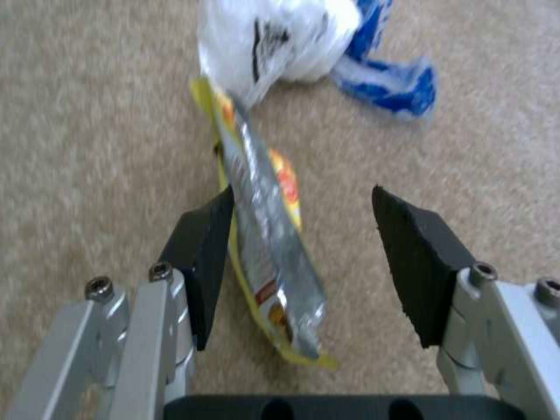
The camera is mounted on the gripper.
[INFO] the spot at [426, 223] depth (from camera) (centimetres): 9.8
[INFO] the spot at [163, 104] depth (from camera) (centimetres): 19.4
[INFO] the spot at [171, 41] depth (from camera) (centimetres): 22.2
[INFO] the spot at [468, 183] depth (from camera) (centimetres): 22.8
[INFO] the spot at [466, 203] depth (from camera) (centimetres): 21.7
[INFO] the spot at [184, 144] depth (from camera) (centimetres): 18.3
